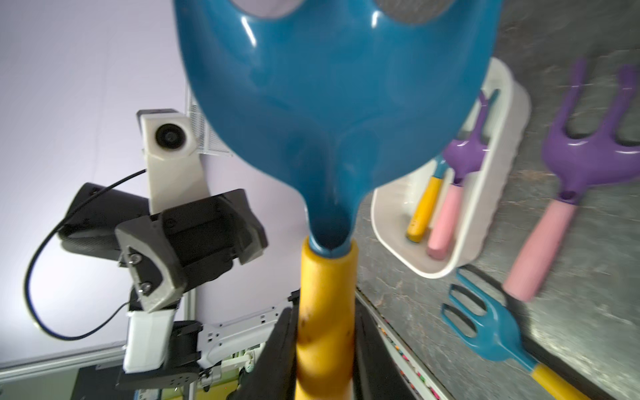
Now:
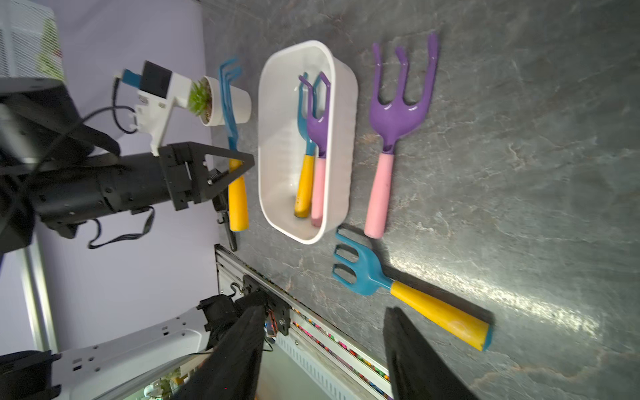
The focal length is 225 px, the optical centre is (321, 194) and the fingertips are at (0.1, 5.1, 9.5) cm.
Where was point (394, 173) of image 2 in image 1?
[570, 229]
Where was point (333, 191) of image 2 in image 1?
[472, 230]
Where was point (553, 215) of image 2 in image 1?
out of view
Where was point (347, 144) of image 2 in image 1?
[499, 177]
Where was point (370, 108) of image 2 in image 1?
[546, 139]
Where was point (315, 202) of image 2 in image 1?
[437, 232]
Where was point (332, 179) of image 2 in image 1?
[474, 217]
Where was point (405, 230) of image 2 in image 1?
[573, 306]
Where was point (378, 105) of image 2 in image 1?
[563, 137]
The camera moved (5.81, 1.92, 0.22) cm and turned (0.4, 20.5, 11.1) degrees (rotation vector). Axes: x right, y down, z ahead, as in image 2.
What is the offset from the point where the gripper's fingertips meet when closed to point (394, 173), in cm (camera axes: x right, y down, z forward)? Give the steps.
Match in image 1: (570, 229)
Lens distortion: small
With the camera's turn undone = (570, 229) rotated by (-0.4, -20.5, -11.1) degrees = (439, 192)
Disparity in x = 439 − 394 = 45 px
Pixels from centre = 439 − 321 = 118 px
Depth = (focal length × move right − pixels from centre × move ahead) ÷ disparity = (225 × 5.81 − 118 × 0.22) ÷ 45 = (1307.25 − 25.96) ÷ 45 = 1281.29 ÷ 45 = 28.5 cm
Right of the camera ≈ 9.2 cm
Down from the camera ≈ -2.5 cm
Offset = (right, down, depth) − fingertips = (9.2, -2.5, 28.5) − (0.1, 5.1, 9.5) = (9.1, -7.6, 19.0) cm
Between the fingers? no
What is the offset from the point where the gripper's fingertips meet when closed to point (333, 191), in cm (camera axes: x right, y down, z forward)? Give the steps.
Match in image 1: (472, 230)
Lens distortion: small
With the camera's turn undone = (472, 230) rotated by (-0.4, -20.5, -11.1) degrees = (378, 208)
Disparity in x = 378 − 333 = 45 px
Pixels from centre = 378 − 321 = 57 px
Depth = (focal length × move right − pixels from centre × move ahead) ÷ disparity = (225 × 5.81 − 57 × 0.22) ÷ 45 = (1307.25 − 12.54) ÷ 45 = 1294.71 ÷ 45 = 28.8 cm
Right of the camera = (x − centre x) × depth ÷ focal length = (333 − 321) × 28.8 ÷ 225 = 1.5 cm
Down from the camera = (y − centre y) × depth ÷ focal length = (191 − 194) × 28.8 ÷ 225 = -0.4 cm
Offset = (right, down, depth) − fingertips = (1.5, -0.4, 28.8) − (0.1, 5.1, 9.5) = (1.4, -5.5, 19.3) cm
Between the fingers? no
